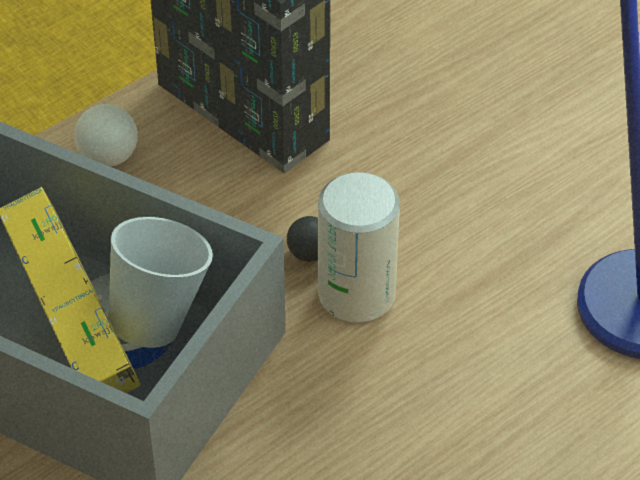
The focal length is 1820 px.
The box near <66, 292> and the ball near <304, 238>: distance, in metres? 0.22
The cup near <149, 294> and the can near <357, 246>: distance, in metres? 0.17
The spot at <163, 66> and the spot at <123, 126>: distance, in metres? 0.10
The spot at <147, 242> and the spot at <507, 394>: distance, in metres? 0.32
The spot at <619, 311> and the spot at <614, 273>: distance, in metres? 0.04
